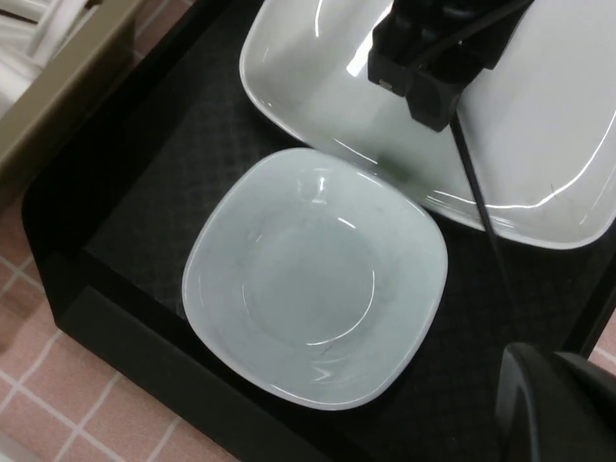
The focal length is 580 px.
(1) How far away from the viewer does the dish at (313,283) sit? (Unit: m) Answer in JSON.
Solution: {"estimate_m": 0.325}
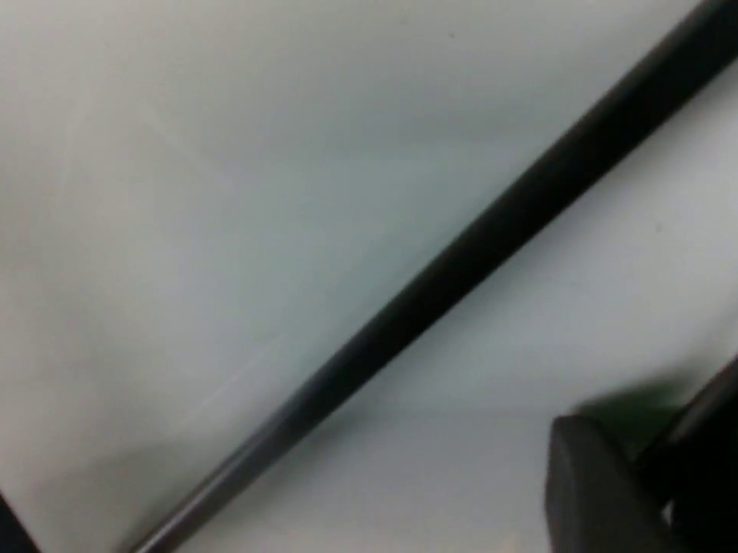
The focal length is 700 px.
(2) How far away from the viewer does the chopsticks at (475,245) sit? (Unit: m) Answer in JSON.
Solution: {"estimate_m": 0.097}
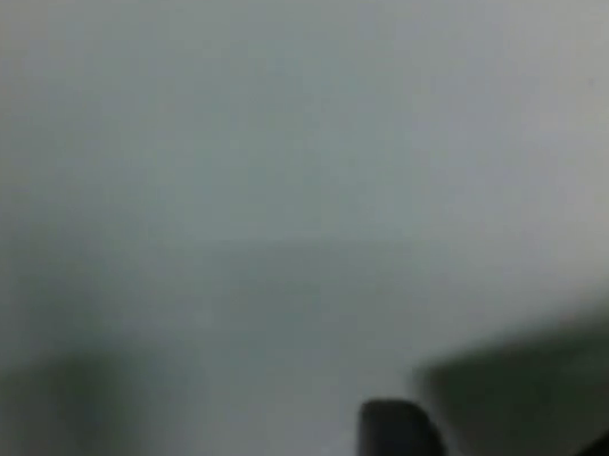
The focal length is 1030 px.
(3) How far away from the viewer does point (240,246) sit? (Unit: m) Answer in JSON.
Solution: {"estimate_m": 0.099}
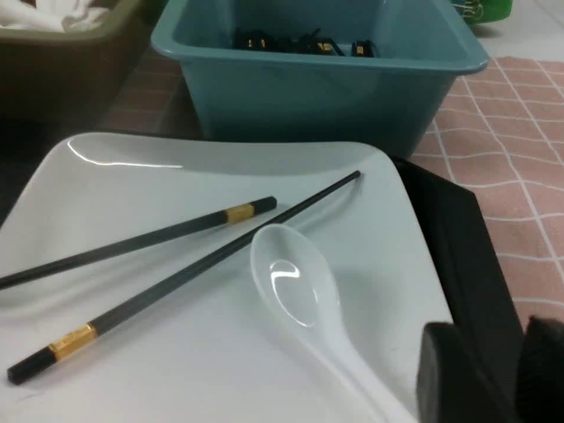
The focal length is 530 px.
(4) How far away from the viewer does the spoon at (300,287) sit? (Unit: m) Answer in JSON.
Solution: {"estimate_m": 0.312}
